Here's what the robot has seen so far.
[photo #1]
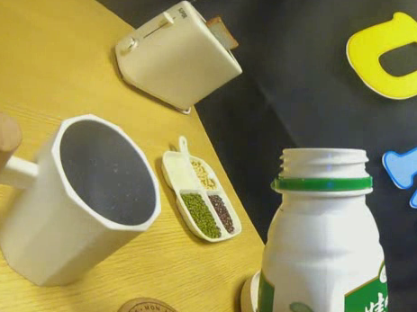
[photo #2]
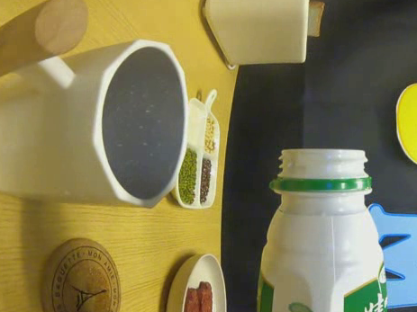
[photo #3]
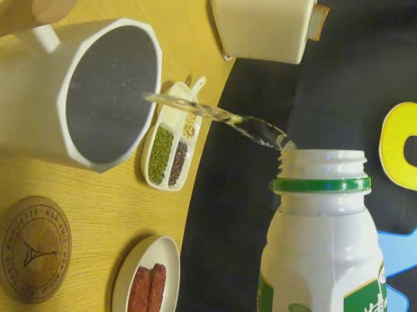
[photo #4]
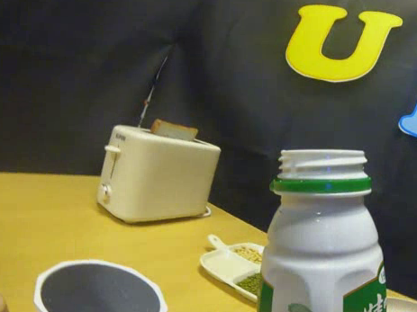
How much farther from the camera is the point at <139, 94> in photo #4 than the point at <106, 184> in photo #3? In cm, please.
84.9 centimetres

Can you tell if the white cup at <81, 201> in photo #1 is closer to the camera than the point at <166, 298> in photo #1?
Yes

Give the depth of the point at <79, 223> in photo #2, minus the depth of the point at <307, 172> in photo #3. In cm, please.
9.3 centimetres

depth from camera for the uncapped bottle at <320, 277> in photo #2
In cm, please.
8.3 centimetres

